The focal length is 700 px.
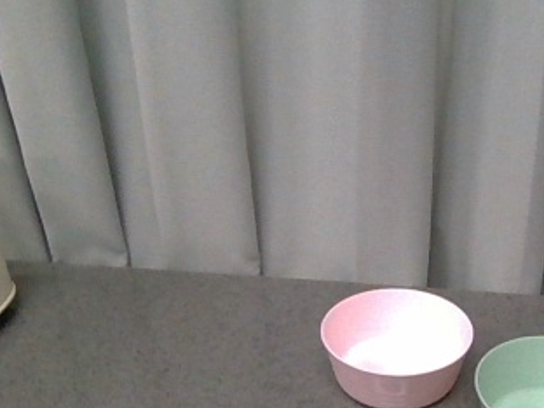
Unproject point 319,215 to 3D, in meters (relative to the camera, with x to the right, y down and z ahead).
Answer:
(0.047, 0.011, 0.682)

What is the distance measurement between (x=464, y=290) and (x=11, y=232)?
473mm

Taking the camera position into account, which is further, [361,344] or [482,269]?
[482,269]

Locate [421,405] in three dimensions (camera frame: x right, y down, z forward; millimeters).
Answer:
(112, 152, 504)

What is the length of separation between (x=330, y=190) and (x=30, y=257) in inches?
13.36

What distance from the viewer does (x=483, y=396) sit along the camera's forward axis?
481 millimetres

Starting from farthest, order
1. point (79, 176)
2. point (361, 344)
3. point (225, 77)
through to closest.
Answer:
1. point (79, 176)
2. point (225, 77)
3. point (361, 344)

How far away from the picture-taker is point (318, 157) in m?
0.65

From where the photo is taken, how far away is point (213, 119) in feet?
2.13

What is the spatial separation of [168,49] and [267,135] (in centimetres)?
11.5

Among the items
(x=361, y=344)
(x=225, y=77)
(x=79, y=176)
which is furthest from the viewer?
(x=79, y=176)

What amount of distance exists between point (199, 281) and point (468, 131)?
0.31 metres

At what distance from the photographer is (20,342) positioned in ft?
2.11

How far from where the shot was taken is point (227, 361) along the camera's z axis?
0.59m

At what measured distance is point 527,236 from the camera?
2.081 feet

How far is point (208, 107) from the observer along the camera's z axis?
2.115 feet

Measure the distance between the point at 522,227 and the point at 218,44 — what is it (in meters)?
0.32

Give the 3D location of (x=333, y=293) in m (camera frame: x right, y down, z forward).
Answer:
(0.061, 0.089, 0.681)

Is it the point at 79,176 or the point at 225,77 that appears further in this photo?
the point at 79,176

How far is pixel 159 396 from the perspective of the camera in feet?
1.82

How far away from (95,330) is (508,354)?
1.215ft

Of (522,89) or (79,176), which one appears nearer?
(522,89)

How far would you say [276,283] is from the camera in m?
0.71
